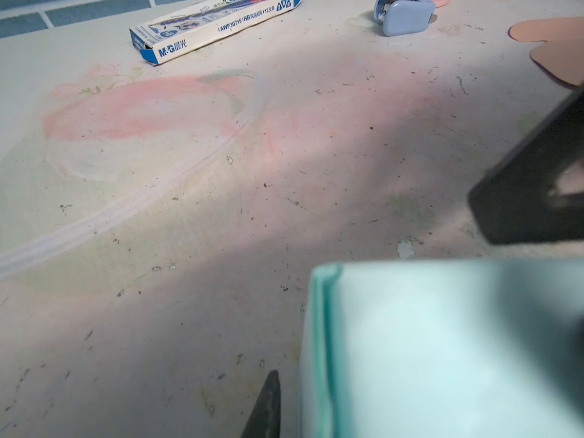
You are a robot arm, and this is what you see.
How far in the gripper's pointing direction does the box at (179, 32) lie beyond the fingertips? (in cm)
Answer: 24.8
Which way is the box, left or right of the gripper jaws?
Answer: left
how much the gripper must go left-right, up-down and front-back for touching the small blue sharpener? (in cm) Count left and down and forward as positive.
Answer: (-11.9, -16.7, +27.6)
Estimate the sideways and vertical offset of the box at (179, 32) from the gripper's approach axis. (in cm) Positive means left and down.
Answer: (+11.5, -15.0)
